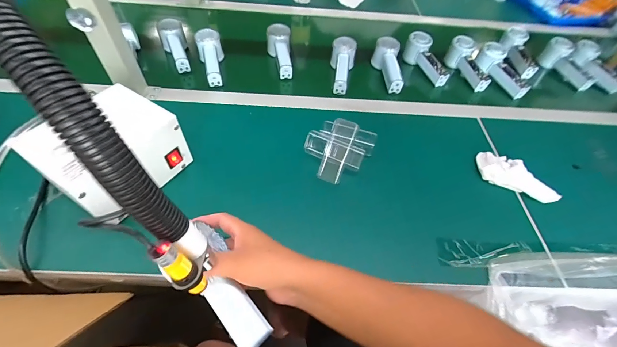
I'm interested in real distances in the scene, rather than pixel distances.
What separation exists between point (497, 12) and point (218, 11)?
106.9cm

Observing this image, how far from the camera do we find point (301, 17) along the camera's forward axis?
0.971 metres

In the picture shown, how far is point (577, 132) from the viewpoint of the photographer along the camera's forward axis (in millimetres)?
610

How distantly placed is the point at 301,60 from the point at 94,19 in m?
0.722

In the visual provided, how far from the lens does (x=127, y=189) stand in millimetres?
189

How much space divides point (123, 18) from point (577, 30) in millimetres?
1716

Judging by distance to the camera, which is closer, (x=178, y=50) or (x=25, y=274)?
(x=25, y=274)

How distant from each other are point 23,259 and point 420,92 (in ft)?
2.715

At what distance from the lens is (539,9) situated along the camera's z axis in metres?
1.006

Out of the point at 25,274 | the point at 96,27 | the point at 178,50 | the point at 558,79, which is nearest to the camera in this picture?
the point at 25,274

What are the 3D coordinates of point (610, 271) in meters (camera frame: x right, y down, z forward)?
(0.432, 0.140, 0.407)

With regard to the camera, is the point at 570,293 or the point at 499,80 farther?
the point at 499,80

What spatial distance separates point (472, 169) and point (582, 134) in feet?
0.990

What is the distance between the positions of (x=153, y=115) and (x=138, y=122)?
0.021m

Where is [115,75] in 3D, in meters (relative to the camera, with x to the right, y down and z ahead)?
(-0.360, -0.183, 0.529)

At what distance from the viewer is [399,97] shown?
815 mm

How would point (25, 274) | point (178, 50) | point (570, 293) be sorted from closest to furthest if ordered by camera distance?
point (25, 274) < point (570, 293) < point (178, 50)

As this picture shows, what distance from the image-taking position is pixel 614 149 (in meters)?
0.540

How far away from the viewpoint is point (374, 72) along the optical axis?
2.378 ft

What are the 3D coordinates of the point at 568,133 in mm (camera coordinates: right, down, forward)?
(582, -90, 636)

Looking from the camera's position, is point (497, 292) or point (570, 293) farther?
point (570, 293)

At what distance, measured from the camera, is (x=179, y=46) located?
654 mm

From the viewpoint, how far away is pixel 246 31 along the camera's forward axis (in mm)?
986
